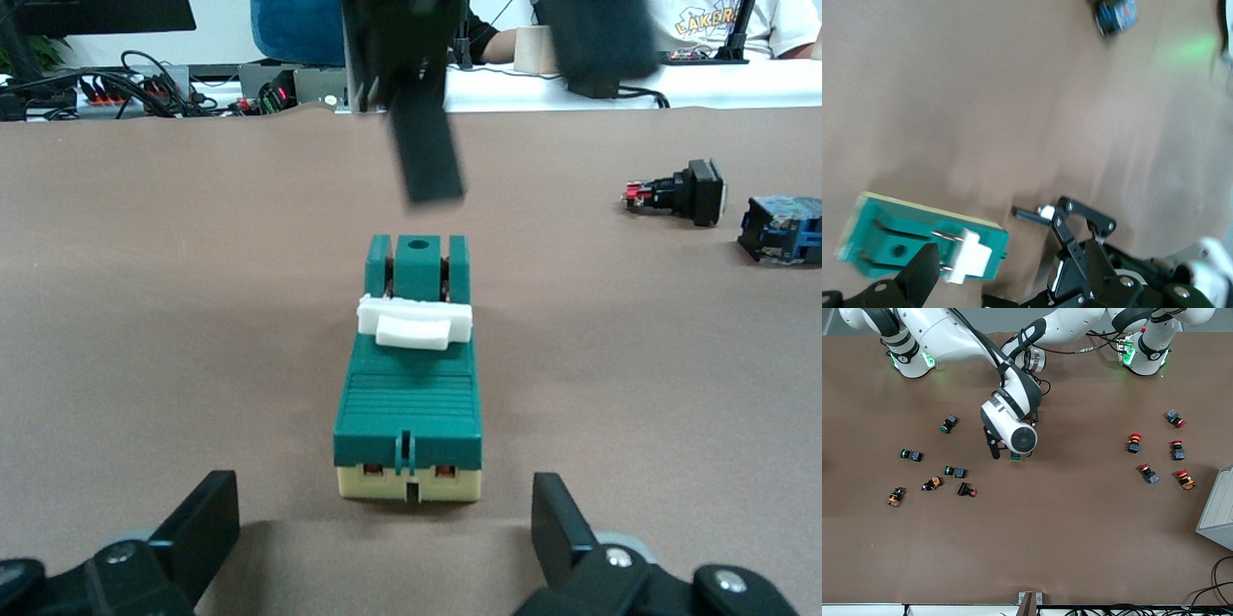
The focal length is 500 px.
Centering the tool tip on the dark-green oblong load switch at 409,392 calls for a sideways translation of 8 mm to the right.
From the hand camera's perspective, the dark-green oblong load switch at 409,392 is offset from the gripper centerline by 38 mm up.
